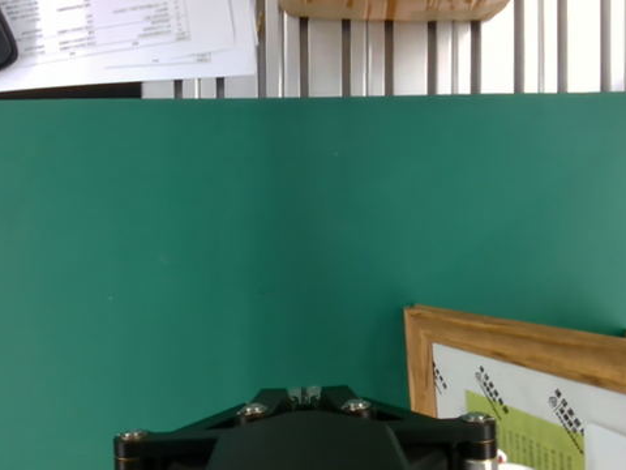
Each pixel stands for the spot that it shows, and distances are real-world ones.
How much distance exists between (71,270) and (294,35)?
0.311m

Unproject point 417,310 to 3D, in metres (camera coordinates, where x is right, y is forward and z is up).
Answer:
(0.096, 0.537, -0.069)

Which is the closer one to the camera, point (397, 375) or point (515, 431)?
point (515, 431)

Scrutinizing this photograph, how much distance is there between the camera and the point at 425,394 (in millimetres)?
540

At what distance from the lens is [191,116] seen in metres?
0.565

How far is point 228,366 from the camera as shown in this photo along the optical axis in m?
0.568

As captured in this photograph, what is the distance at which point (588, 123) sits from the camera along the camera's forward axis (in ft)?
1.820

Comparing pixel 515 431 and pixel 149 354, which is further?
pixel 149 354

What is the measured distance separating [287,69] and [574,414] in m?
0.381

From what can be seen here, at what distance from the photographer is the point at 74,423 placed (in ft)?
1.875

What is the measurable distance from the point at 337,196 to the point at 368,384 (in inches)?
7.20

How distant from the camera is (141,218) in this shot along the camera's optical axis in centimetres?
56.8

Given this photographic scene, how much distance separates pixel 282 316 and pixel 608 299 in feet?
1.012

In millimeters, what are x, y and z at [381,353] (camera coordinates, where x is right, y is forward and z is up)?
(66, 564, -113)

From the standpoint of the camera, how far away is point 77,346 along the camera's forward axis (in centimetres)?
57.1

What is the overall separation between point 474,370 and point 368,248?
0.151m

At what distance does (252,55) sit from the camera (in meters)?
0.564

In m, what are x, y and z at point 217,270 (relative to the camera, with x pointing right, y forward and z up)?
(-0.093, 0.567, -0.035)

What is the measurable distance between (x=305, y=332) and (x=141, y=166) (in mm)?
224

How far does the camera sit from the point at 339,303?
0.565m

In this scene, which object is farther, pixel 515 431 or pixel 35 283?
pixel 35 283
